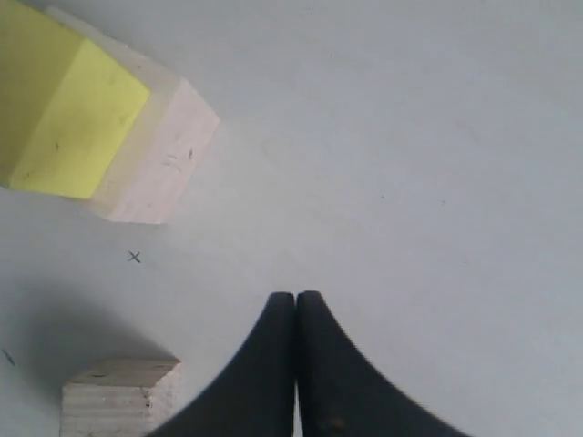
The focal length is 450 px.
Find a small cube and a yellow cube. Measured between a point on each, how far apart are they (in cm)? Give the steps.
Small cube: pixel (122, 398), depth ~ 24.2 cm
Yellow cube: pixel (71, 104), depth ~ 17.0 cm
Offset in the image plane ~ 14.2 cm
Depth offset = 24.2 - 17.0 = 7.2 cm
Total distance = sqrt(offset in the image plane**2 + depth offset**2) = sqrt(14.2**2 + 7.2**2) = 15.9 cm
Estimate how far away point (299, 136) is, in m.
0.296
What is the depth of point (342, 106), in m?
0.295
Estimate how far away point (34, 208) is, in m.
0.307
